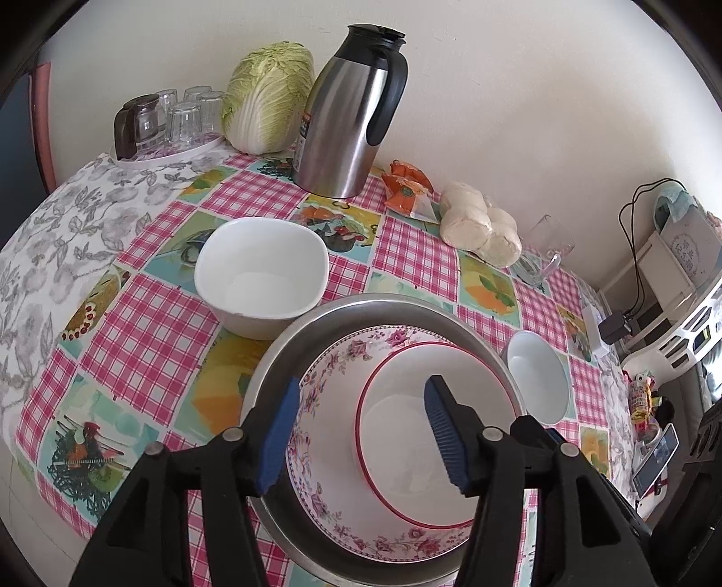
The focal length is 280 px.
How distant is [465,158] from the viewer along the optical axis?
48.8 cm

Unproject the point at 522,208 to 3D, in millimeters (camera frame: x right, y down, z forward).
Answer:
(380, -239, 537)

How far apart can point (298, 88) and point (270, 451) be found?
460 millimetres

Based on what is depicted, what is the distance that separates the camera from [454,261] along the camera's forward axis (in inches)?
15.51

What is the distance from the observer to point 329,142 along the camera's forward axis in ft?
1.10

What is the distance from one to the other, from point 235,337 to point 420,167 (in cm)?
50.4

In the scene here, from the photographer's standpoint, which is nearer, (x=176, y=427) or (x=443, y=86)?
(x=176, y=427)

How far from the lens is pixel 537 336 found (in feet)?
0.93

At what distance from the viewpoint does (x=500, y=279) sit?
0.42 metres

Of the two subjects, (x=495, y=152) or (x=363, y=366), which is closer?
(x=363, y=366)

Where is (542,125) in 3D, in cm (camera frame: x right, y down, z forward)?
(37.3, -37.7, 37.7)

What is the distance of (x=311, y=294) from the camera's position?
23.8cm

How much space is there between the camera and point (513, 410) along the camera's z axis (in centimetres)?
16.0

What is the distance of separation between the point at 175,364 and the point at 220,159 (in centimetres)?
37.3

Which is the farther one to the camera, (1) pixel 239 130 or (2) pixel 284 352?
(1) pixel 239 130

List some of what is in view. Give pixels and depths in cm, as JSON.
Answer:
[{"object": "bench", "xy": [149, 316], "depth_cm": 21.3}, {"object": "red-rimmed bowl", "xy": [415, 424], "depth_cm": 20.9}, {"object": "square white bowl", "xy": [262, 276], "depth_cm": 27.8}, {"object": "steel basin", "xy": [275, 361], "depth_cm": 17.2}, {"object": "floral bowl", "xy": [329, 456], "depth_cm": 17.0}]

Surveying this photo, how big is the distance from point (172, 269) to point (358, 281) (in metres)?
0.21

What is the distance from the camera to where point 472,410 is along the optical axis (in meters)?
0.09
